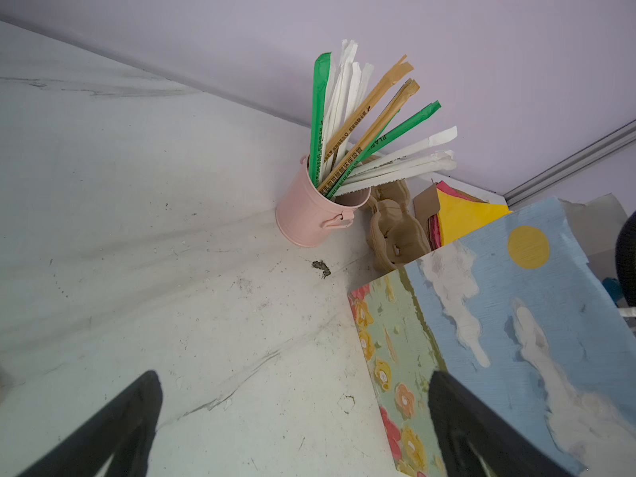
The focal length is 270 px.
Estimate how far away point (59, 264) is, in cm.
28.2
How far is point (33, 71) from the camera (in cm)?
35.5
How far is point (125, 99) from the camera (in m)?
0.391
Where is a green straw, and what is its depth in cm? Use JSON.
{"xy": [325, 58], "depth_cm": 22.9}
